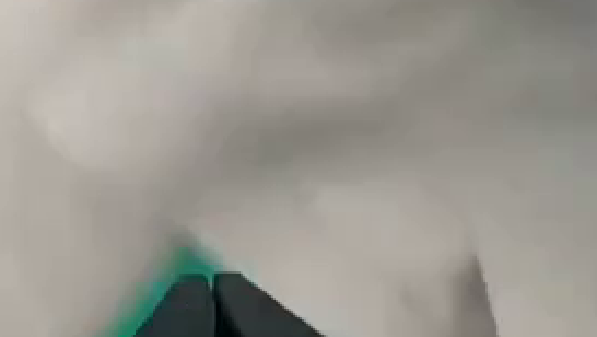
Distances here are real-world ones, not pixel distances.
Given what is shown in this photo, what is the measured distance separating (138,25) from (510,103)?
13.3 cm

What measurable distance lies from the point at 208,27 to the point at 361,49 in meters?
0.051

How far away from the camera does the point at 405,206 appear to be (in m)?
0.258

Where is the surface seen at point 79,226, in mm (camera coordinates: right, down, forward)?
(-67, 18, 210)

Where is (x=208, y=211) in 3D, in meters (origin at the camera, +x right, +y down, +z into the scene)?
(-0.030, 0.014, 0.233)

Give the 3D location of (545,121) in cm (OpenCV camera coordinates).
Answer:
(8.2, -1.6, 26.3)

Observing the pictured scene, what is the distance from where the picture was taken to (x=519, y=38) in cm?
24.9

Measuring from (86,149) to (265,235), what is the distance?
0.236 feet

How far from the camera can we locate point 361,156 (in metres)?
0.248

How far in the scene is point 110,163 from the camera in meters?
0.205

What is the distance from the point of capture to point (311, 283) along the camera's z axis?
0.829 ft

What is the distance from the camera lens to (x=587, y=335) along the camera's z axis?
0.952ft

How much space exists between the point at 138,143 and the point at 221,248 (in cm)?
5.3

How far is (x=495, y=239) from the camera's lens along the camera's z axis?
10.59 inches

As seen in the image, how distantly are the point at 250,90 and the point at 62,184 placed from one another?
6.3 centimetres

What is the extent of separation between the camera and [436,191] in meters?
0.259

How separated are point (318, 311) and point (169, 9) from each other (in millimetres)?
119

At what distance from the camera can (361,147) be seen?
0.247 meters
